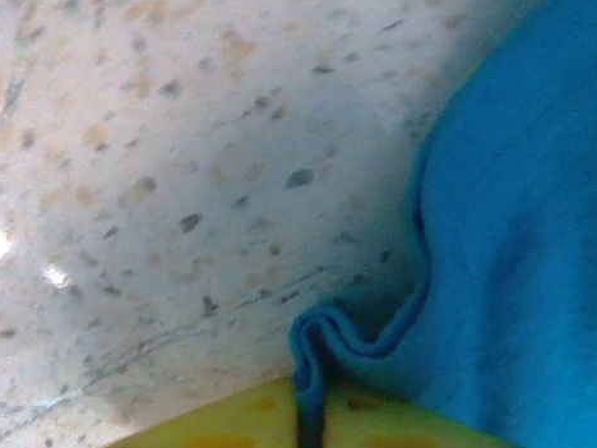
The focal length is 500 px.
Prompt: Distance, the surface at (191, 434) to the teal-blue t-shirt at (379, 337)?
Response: 34mm

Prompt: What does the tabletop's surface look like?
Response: It is pale with scattered grey and tan specks and a few thin grey veins.

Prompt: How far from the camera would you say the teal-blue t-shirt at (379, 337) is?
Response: 84mm

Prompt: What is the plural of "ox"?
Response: Oxen

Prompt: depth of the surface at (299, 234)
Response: 82mm

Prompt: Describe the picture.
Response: A yellow gripper at the bottom edge is at the edge of a blue cloth lying on a pale speckled surface.

